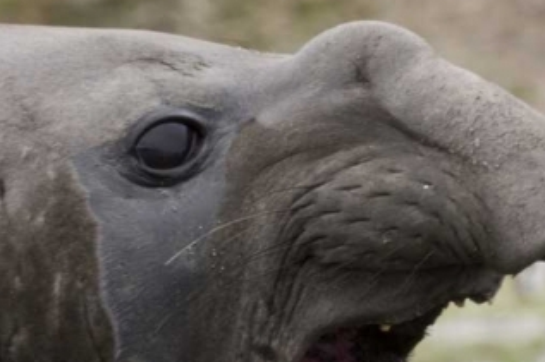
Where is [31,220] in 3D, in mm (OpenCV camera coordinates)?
(-527, 86, 9791)

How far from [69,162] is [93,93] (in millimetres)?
287

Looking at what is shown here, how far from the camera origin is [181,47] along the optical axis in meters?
10.4

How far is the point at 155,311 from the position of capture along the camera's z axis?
9690 millimetres

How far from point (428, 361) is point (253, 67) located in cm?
2859

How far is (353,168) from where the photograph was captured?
9645 mm

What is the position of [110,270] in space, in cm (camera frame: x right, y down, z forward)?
(-35, 19, 971)

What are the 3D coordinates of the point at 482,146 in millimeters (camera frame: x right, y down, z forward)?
(437, -72, 9336)

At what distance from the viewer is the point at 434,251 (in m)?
9.43

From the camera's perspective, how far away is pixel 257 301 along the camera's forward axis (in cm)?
969

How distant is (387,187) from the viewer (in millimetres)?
9536

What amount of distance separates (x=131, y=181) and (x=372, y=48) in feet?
1.99

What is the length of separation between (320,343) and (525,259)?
1.04m

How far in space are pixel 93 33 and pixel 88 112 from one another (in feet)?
1.99

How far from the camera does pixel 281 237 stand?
9.71m

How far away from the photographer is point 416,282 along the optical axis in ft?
31.3

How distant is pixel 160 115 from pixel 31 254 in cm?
45

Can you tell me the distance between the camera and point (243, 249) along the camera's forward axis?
9.76m
